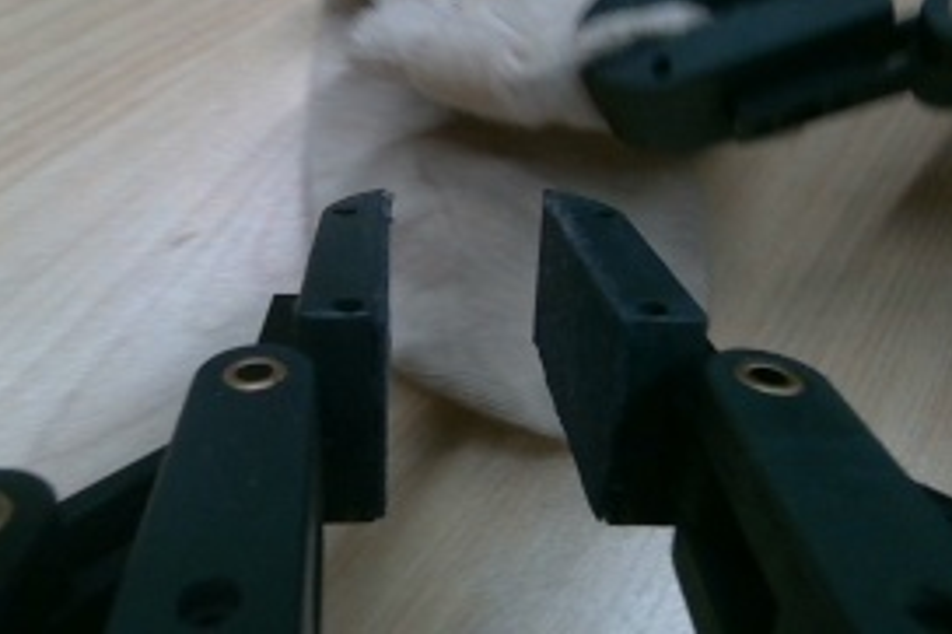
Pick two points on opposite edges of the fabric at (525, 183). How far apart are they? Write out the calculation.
Physical span ≈ 8.2 cm
Opposite edges: (309, 183), (698, 183)
Span in pixels = 698 − 309 = 389 px
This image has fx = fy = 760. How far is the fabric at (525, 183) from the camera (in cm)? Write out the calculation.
Distance = focal length × physical span ÷ span in pixels = 760 × 8.2 ÷ 389 = 16.0 cm
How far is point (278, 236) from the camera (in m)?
0.143
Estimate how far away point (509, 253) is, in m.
0.132
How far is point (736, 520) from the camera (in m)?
0.066
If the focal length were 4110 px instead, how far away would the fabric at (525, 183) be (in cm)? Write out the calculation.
Distance = focal length × physical span ÷ span in pixels = 4110 × 8.2 ÷ 389 = 86.6 cm
